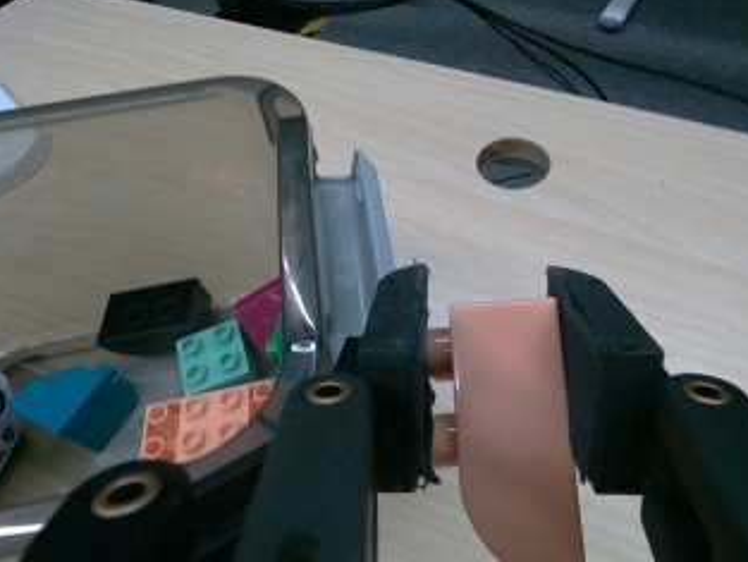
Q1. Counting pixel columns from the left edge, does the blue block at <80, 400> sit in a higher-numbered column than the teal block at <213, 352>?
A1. no

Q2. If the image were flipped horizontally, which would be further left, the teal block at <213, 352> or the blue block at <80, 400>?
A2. the teal block

